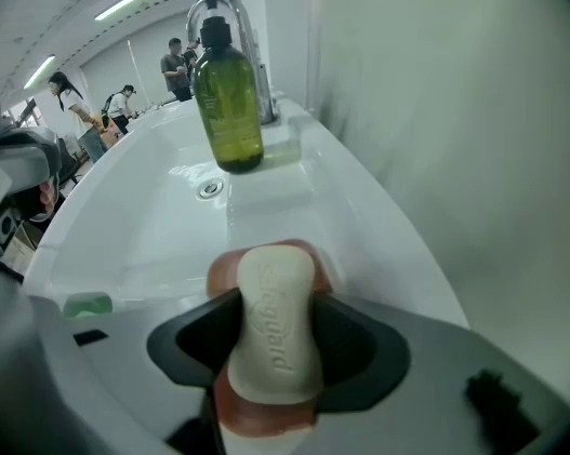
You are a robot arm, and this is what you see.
Find the distance between the olive pump bottle at x=228, y=94 and the camera. I need it in metres. Answer in JSON.
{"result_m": 0.106}
Find the distance between the glossy white sink at x=147, y=225 and the camera. I need it in metres. Answer in JSON.
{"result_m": 0.319}
Find the distance between pixel x=299, y=279 and the camera. I need it in metres. Answer in JSON.
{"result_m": 0.099}
Find the distance between pixel x=204, y=210 and the camera. I need it in metres. Answer in JSON.
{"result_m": 0.346}
Find the distance between pixel x=356, y=123 and the camera. I need it in metres. Answer in JSON.
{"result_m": 0.330}
Find the distance between pixel x=246, y=70 and the camera. I need it in metres. Answer in JSON.
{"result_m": 0.099}
Estimate depth: pixel x=321, y=309. I need it in metres. Answer in JSON.
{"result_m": 0.086}
Give the depth of pixel x=319, y=225 relative to the camera. I need it in metres. Answer in JSON.
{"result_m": 0.141}
